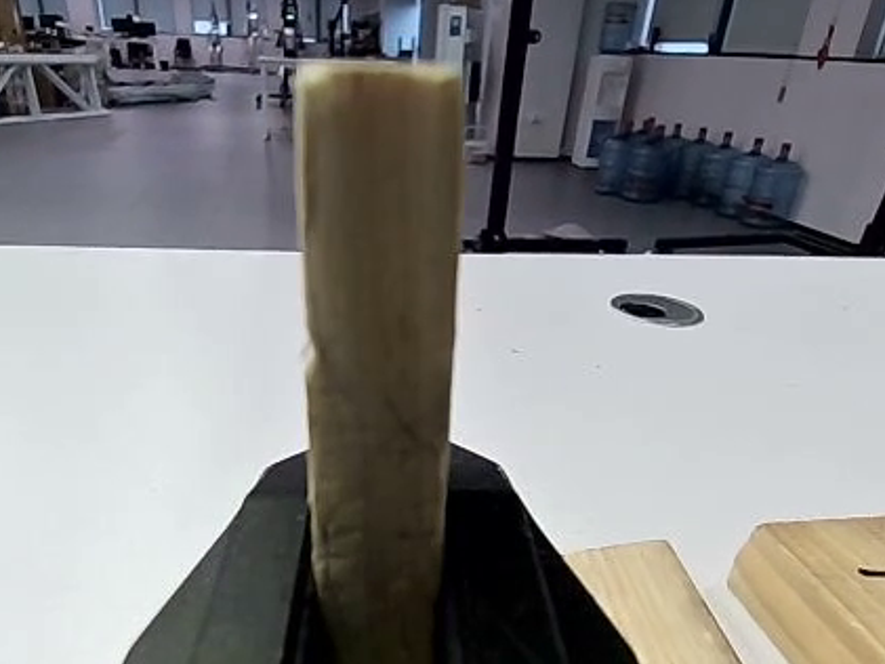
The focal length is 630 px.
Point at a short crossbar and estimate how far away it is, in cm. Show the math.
Position in the image: (383, 343)
Opposite edges: (307, 463), (448, 463)
Apparent span = 448 - 307 = 141 px
Actual span ~ 1.3 cm
Distance from the camera = focal length * actual span / apparent span = 630 * 1.3 / 141 = 5.8 cm
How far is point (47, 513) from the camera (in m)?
0.222
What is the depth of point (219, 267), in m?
0.456
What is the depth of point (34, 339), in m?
0.340
